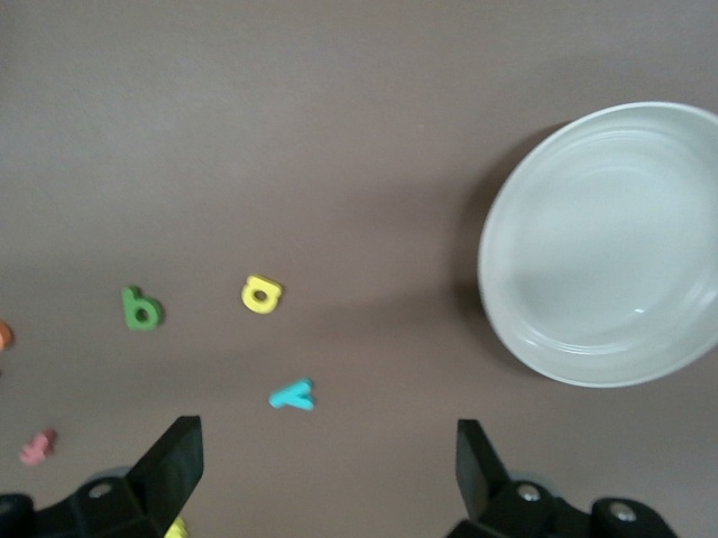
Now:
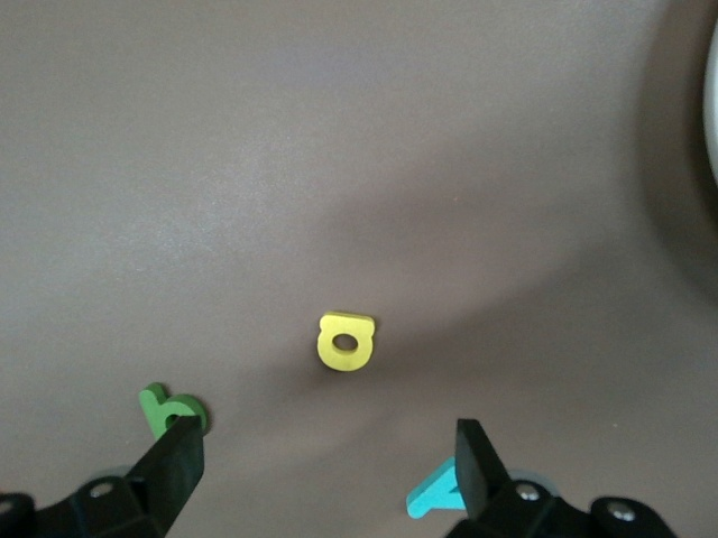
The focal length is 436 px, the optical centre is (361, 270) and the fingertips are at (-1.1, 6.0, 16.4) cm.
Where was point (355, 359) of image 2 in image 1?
[263, 307]
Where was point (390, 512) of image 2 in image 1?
[259, 400]
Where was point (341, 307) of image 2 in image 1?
[264, 273]
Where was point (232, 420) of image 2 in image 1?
[178, 322]
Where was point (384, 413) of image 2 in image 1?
[272, 343]
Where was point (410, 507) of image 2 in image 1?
[271, 399]
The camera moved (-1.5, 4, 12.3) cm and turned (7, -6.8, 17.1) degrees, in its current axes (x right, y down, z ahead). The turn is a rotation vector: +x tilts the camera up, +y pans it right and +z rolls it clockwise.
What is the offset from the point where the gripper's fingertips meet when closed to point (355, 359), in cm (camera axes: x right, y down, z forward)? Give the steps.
Match in image 1: (263, 307)
Lens distortion: small, but the parallax is too slight for a reliable depth
Depth by eye ~ 19.4 cm
Right of the camera = (x - centre x) * depth / focal length = (355 - 361) * 19.4 / 436 = -0.3 cm
Down from the camera = (y - centre y) * depth / focal length = (359 - 270) * 19.4 / 436 = 4.0 cm
From the fingertips = (right, down, depth) - fingertips = (-0.3, 4.0, 19.4) - (-1.1, 6.0, 16.4) = (0.8, -2.0, 3.0) cm
Between the fingers? no
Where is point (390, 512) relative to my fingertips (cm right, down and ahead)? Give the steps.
Match in image 1: (259, 400)
Lens distortion: small
Corrected for the turn = (259, 400) rotated by (-7, 6.8, -17.1) degrees = (360, 475)
Parallax in y = 475 - 512 = -37 px
Pixels from centre = 475 - 270 = 205 px
Depth = (focal length * move down - pixels from centre * move ahead) / parallax = (436 * 4 - 205 * 12.3) / (-37) = (1744 - 2521.5) / (-37) = -777.5 / (-37) = 21.0 cm
Right of the camera ~ 1.4 cm
Down from the camera ~ 11.8 cm
From the fingertips = (right, down, depth) - fingertips = (1.4, 11.8, 21.0) - (-1.1, 6.0, 16.4) = (2.5, 5.8, 4.6) cm
Between the fingers? no
